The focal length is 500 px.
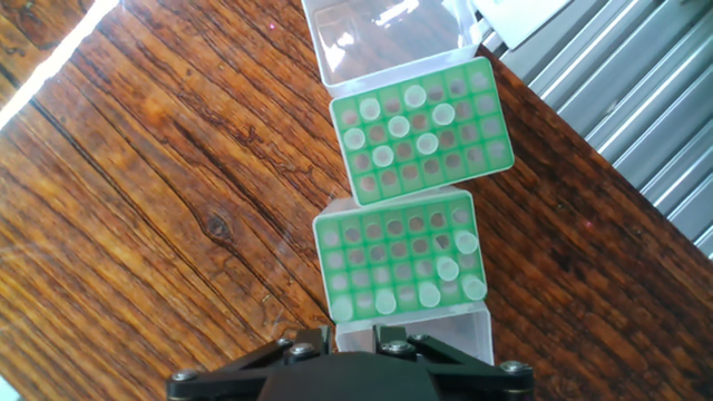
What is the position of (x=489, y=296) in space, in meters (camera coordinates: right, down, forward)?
(0.136, 0.106, 0.529)

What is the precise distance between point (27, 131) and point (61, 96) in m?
0.05

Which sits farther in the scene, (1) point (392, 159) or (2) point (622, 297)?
(2) point (622, 297)

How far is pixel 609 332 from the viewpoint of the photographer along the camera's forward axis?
1.738 ft

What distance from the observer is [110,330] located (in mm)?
543

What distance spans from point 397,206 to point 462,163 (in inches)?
2.34

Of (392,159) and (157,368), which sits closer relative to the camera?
(392,159)

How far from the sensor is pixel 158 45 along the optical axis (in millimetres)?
514

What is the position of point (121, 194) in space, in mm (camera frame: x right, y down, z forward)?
(-249, -1, 530)

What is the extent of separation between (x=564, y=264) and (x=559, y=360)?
0.10 m

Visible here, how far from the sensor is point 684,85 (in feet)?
1.67

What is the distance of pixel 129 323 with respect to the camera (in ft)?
1.78

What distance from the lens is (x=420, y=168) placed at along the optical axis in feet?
1.25

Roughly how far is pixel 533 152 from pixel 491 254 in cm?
11.3

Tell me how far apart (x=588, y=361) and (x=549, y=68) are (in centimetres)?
30.8

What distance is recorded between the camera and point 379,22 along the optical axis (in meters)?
0.51

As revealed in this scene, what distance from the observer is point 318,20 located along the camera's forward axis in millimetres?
505

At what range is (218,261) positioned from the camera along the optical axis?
0.53 metres

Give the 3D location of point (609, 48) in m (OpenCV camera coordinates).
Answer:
(0.250, -0.147, 0.505)

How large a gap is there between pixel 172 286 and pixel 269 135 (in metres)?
0.19
